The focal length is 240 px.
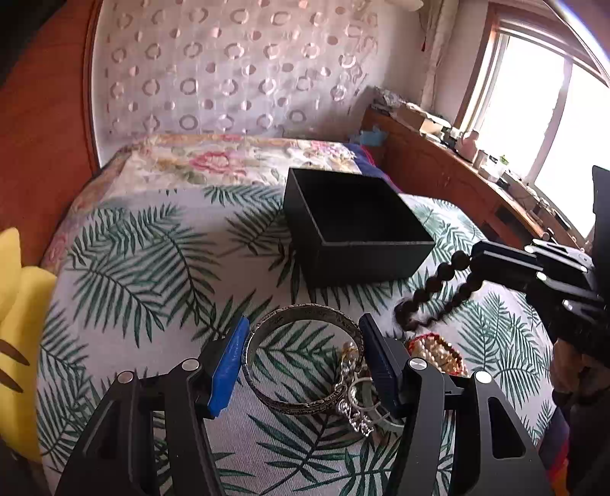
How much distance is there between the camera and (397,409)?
6.2 cm

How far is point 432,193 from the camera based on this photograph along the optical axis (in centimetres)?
139.7

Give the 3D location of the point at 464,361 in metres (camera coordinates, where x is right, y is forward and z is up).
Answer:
(0.166, 0.185, -0.105)

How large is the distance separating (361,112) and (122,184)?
207.3 cm

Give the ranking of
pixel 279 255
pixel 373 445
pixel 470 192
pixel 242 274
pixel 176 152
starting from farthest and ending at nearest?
pixel 470 192 → pixel 176 152 → pixel 279 255 → pixel 242 274 → pixel 373 445

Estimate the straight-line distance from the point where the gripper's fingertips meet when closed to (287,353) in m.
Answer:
0.052

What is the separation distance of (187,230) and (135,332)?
0.125 m

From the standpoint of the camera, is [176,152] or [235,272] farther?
[176,152]

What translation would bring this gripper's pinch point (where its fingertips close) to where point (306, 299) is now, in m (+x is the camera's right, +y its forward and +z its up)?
(0.002, 0.074, 0.000)

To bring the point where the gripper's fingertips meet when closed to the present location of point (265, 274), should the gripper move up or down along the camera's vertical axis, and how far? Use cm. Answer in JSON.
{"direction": "up", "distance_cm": 2.1}

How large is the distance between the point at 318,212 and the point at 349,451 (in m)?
0.255

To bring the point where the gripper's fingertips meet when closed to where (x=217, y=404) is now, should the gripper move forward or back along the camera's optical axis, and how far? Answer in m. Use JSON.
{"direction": "back", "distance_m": 0.064}

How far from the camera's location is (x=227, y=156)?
3.288 feet

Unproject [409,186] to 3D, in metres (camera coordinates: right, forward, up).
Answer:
(0.793, 1.586, 0.551)

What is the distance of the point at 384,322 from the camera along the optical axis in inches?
7.98

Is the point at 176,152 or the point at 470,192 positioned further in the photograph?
the point at 470,192

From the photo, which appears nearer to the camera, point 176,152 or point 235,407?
point 235,407

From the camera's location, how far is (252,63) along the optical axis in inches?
52.16

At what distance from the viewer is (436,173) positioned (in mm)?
1330

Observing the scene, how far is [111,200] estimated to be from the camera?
0.240 m

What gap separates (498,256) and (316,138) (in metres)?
2.175

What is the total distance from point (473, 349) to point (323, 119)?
213.3 cm

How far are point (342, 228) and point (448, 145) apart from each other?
5.768ft

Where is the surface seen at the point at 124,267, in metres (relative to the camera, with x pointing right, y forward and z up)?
(-0.176, 0.180, -0.008)

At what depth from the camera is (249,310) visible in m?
0.186

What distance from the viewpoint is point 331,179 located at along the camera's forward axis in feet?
0.877

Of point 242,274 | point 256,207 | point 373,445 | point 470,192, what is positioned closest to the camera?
point 373,445
